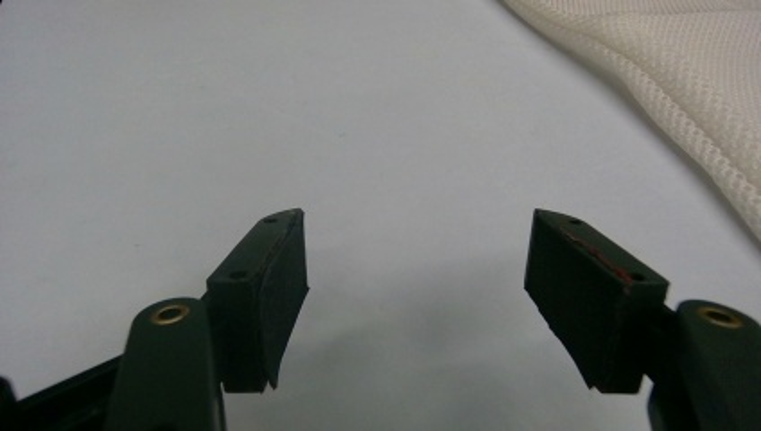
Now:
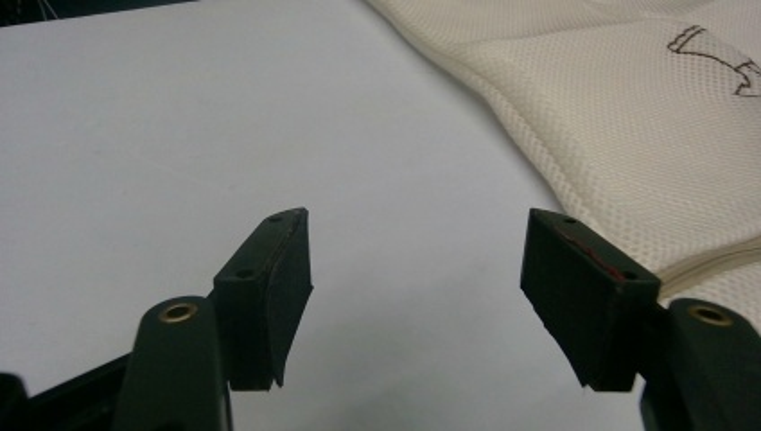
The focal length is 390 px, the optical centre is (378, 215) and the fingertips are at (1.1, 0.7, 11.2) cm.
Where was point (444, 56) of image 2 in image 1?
[567, 29]
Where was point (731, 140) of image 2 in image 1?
out of view
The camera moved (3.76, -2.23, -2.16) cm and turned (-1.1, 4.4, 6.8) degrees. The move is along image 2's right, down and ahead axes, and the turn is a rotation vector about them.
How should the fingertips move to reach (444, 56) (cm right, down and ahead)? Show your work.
Same point in image 1: (567, 29)
Lens distortion: small
With the camera's turn undone = (567, 29) rotated by (1.1, -4.4, -6.8) degrees = (510, 7)
Disparity in x = 510 - 444 = 66 px
Pixels from centre = 510 - 378 = 132 px
Depth = (focal length * move right - pixels from centre * move ahead) / disparity = (390 * 3.76 - 132 * (-2.16)) / 66 = (1466.4 - (-285.12)) / 66 = 1751.52 / 66 = 26.5 cm
Right of the camera = (x - centre x) * depth / focal length = (444 - 378) * 26.5 / 390 = 4.5 cm
Down from the camera = (y - centre y) * depth / focal length = (56 - 215) * 26.5 / 390 = -10.8 cm
Offset = (right, down, depth) - fingertips = (4.5, -10.8, 26.5) - (1.1, 0.7, 11.2) = (3.4, -11.5, 15.3) cm
Between the fingers? no
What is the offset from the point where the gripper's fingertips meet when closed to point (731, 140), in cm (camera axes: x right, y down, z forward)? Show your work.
Same point in image 1: out of view, so can't triangulate
Estimated depth ≈ 22.1 cm
Right of the camera ≈ 20.2 cm
Down from the camera ≈ -4.2 cm
Offset = (right, down, depth) - fingertips = (20.2, -4.2, 22.1) - (1.1, 0.7, 11.2) = (19.1, -4.9, 10.9) cm
Between the fingers? no
